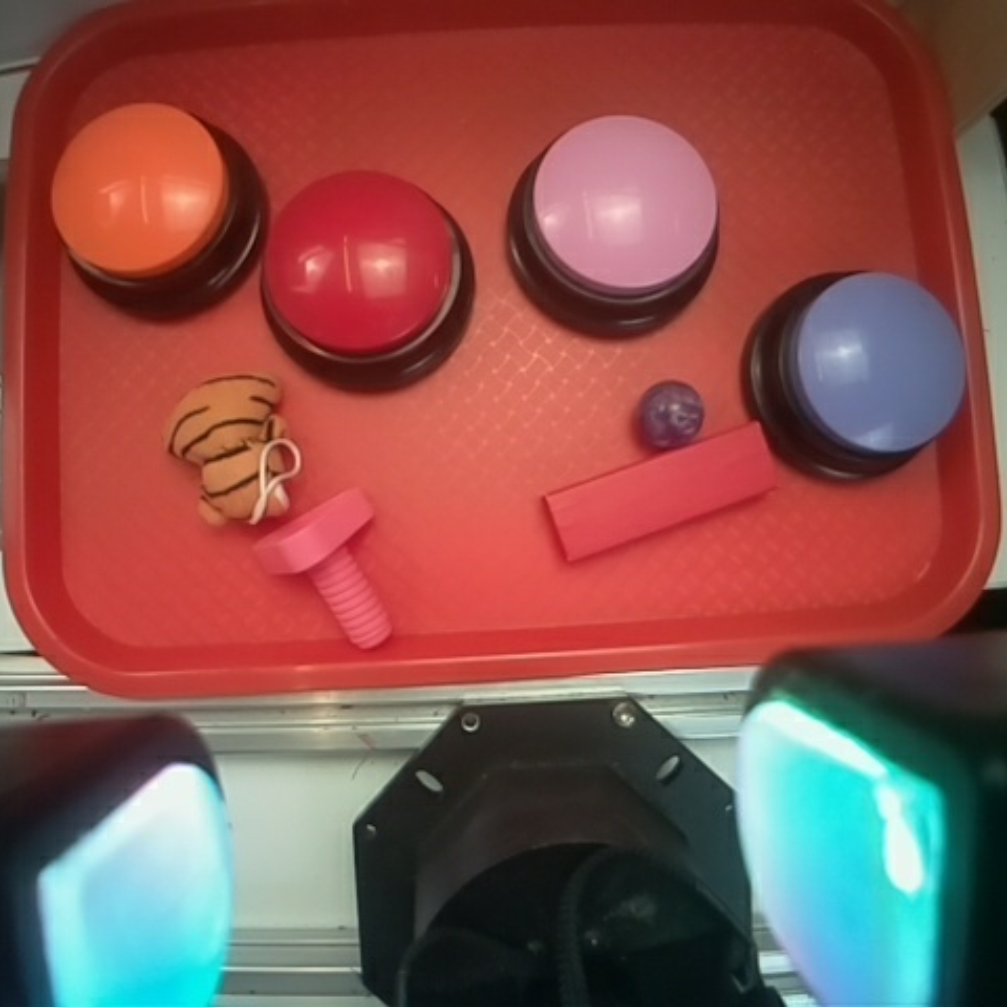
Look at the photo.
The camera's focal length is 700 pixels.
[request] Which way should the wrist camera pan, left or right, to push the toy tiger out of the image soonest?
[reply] Right.
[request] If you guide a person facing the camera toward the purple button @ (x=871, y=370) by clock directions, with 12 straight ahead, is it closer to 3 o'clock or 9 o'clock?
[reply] 9 o'clock.
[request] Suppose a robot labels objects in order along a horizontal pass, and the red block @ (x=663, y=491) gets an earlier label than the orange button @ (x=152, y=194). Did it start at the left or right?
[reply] Right.
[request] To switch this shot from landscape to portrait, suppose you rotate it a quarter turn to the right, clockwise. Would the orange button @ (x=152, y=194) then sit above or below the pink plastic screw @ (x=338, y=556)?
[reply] Above.
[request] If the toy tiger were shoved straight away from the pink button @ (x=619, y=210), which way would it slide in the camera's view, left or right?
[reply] Left.
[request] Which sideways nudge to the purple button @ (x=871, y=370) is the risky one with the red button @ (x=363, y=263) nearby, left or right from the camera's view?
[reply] Left.
